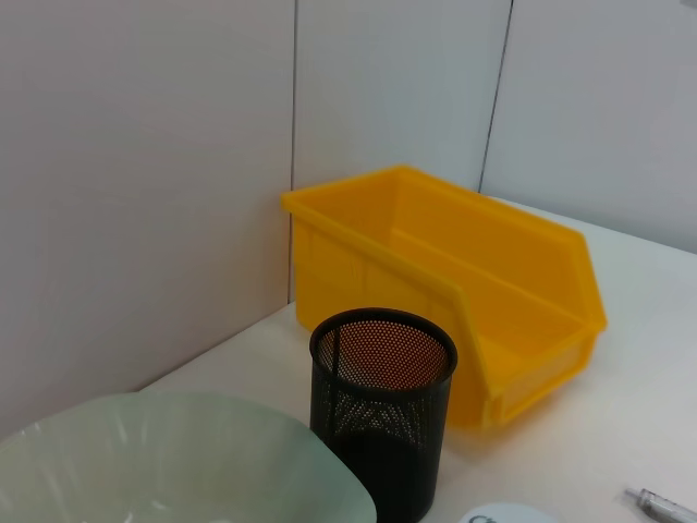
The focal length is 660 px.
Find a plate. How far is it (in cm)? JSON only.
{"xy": [163, 458], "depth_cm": 38.7}
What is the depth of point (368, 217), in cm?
58.1
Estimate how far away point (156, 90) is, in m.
0.413
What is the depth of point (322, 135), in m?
0.567
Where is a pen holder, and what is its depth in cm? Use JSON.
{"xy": [381, 420], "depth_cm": 34.9}
